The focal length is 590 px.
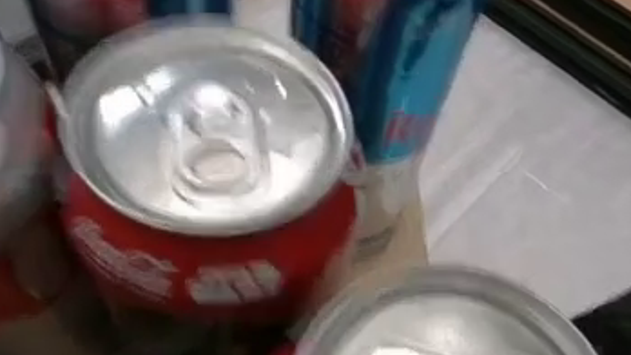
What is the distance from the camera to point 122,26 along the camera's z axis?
136 millimetres

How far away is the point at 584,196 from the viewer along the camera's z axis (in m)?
0.320

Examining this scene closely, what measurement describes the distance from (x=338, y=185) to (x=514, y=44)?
0.320 metres

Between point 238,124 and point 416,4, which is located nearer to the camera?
point 238,124

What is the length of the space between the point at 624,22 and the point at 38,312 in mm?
400

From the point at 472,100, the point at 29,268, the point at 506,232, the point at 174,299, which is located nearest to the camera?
the point at 174,299

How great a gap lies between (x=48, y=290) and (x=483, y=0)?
127 millimetres

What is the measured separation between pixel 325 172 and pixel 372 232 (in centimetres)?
11.8

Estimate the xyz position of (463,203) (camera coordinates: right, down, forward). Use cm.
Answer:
(7.9, 1.4, 30.9)

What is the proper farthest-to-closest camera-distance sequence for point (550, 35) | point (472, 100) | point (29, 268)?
point (550, 35) > point (472, 100) > point (29, 268)

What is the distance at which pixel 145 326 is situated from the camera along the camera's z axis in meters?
0.119

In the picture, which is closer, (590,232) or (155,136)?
(155,136)

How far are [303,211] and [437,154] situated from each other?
0.775ft

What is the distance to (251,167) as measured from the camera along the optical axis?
0.105m

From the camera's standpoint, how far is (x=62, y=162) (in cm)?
11.1

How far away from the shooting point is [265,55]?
4.70 inches

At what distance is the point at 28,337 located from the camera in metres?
0.140

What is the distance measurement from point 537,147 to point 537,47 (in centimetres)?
8.6

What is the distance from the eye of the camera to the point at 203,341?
0.323 ft

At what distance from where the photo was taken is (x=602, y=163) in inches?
13.19

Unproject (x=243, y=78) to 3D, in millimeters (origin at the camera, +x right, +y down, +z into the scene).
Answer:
(-13, -18, 116)

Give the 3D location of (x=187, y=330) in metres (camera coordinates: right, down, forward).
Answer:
(-0.022, 0.026, 0.100)
